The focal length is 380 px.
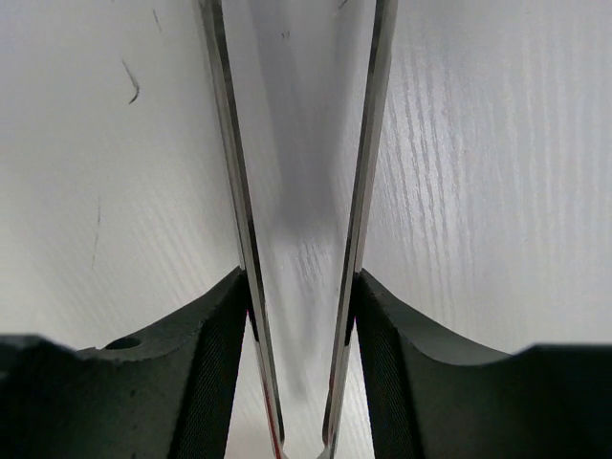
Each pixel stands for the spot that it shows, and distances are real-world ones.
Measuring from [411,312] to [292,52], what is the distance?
98mm

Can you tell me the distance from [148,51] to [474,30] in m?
0.116

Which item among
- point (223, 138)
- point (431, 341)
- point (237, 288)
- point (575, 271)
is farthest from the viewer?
point (575, 271)

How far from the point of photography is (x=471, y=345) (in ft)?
0.244

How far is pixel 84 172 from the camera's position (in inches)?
6.03

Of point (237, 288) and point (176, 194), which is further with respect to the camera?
point (176, 194)

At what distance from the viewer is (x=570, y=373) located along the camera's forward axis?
0.033 m

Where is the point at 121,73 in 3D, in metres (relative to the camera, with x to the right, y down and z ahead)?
(-0.069, -0.058, 0.137)

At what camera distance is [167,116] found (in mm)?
143

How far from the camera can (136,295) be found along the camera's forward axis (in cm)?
17.9

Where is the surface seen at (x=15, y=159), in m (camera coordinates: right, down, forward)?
(-0.119, -0.028, 0.151)

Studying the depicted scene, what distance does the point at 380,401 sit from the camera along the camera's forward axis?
0.086 m

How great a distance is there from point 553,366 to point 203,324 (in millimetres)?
72

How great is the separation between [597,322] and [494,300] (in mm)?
54

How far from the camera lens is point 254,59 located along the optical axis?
0.442 feet

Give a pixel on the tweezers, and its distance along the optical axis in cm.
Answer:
(365, 163), 15.0 cm

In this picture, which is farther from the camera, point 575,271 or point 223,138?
point 575,271

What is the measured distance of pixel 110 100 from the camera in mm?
141
